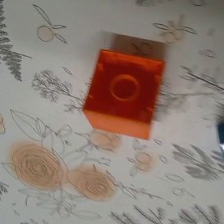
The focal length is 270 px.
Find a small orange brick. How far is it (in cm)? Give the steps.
Position in the image: (124, 91)
Edges: (89, 85), (156, 100)
Size in pixels = √((156 − 89)² + (100 − 85)²) = 69 px
Actual size ≈ 3.0 cm
Distance from the camera = focal length × actual size ÷ size in pixels = 270 × 3.0 ÷ 69 = 11.7 cm
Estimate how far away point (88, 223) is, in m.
0.204
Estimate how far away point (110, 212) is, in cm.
19.3
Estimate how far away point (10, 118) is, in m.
0.169
